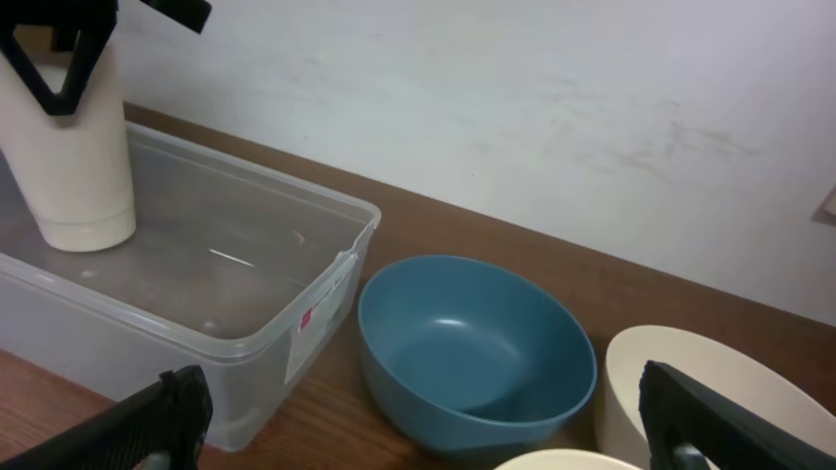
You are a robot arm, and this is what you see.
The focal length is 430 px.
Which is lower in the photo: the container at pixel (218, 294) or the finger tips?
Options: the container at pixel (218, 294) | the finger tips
the finger tips
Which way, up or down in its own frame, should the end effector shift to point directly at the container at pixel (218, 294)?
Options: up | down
down
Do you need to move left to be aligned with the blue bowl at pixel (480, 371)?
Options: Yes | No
No
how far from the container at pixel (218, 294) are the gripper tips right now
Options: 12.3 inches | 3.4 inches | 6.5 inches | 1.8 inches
12.3 inches
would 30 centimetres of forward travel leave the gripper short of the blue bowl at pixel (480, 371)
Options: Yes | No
No
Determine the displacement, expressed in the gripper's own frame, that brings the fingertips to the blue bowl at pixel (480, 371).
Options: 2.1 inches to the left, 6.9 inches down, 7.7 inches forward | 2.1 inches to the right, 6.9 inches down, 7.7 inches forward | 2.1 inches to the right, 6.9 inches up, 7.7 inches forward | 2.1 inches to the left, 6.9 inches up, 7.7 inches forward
2.1 inches to the right, 6.9 inches down, 7.7 inches forward
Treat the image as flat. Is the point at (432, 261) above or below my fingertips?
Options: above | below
above
